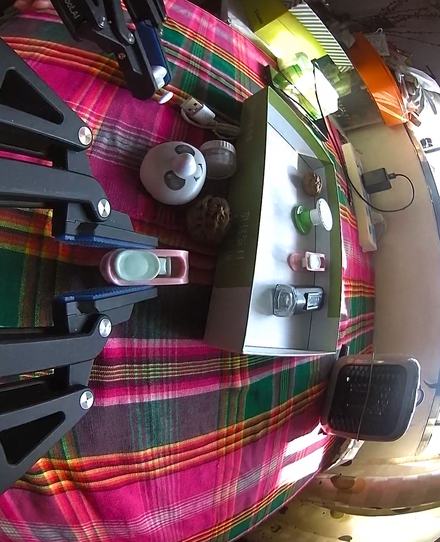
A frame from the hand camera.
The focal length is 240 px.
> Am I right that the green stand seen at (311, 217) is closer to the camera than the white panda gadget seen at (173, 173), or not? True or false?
false
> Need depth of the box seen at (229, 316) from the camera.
5.4 inches
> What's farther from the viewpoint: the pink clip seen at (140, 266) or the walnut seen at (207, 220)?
the walnut
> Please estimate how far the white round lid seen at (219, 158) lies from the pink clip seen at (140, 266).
3.6 inches
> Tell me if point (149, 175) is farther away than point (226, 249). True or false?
false
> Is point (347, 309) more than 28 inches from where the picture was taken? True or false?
false
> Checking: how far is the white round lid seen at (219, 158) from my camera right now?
5.7 inches
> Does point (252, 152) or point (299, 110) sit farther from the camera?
point (299, 110)
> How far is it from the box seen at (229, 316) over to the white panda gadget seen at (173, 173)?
3.5 inches
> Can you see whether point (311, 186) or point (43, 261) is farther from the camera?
point (311, 186)
